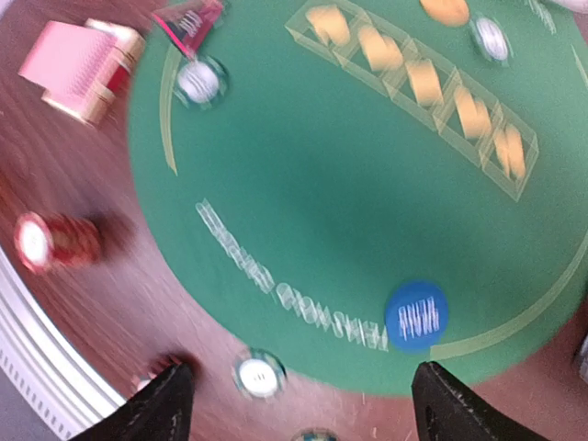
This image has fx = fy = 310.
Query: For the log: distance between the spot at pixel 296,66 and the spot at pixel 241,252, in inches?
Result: About 5.6 inches, straight-line.
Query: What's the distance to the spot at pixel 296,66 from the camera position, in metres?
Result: I'd say 0.217 metres.
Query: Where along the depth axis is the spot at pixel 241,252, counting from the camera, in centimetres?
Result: 21.2 centimetres or so.
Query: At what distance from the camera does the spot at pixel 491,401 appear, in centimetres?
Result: Roughly 20.0 centimetres from the viewpoint.
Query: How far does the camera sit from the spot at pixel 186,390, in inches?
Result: The depth is 3.7 inches.
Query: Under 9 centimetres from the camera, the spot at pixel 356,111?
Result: No.
